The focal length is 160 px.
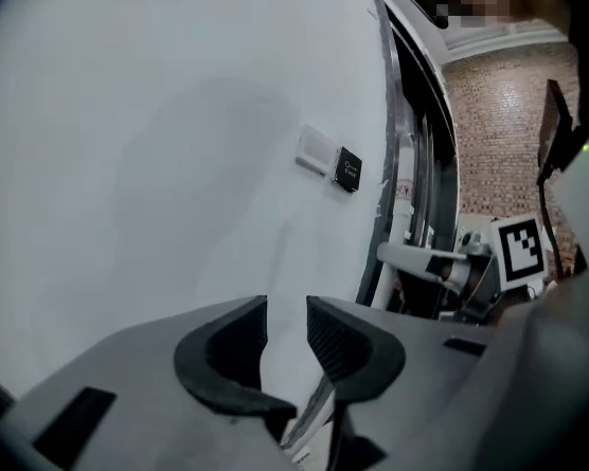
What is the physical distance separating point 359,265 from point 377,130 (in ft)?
1.38

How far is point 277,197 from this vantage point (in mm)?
279

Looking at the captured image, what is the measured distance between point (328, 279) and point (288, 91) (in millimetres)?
430

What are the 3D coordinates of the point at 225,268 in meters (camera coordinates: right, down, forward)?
(-0.114, 0.056, 0.249)

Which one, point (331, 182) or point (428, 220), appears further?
point (428, 220)

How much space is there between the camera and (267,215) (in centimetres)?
27.5

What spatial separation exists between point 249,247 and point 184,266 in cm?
10.9

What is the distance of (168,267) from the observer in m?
0.20

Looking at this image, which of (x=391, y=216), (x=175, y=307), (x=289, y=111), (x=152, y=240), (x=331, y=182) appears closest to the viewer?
(x=152, y=240)

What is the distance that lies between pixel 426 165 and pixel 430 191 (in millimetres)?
305

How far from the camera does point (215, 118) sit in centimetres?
19.6

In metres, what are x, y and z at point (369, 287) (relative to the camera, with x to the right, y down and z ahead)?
(0.216, 0.152, 0.435)

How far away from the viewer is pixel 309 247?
33.8 centimetres

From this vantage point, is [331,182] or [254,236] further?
[331,182]

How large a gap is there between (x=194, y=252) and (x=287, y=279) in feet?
0.60

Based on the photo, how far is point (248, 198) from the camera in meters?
0.25

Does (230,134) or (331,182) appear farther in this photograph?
(331,182)

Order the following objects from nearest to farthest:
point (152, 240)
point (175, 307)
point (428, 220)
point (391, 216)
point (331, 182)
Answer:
point (152, 240)
point (175, 307)
point (331, 182)
point (391, 216)
point (428, 220)

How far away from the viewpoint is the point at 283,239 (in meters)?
0.30

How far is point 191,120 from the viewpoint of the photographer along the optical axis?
0.18 metres

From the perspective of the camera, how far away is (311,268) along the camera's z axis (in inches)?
13.77

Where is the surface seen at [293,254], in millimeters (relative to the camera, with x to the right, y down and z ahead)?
(-1, 38, 318)

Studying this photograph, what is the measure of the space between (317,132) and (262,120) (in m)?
0.12
